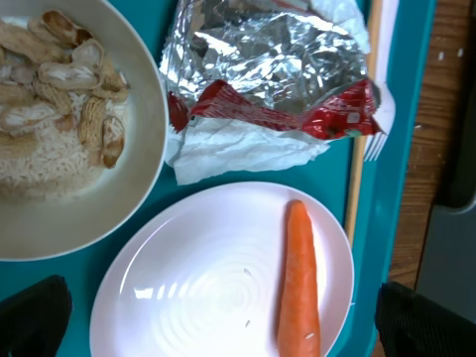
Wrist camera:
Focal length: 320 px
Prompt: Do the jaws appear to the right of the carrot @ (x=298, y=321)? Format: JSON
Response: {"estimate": false}

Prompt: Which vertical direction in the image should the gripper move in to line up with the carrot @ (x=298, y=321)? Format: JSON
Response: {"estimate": "down"}

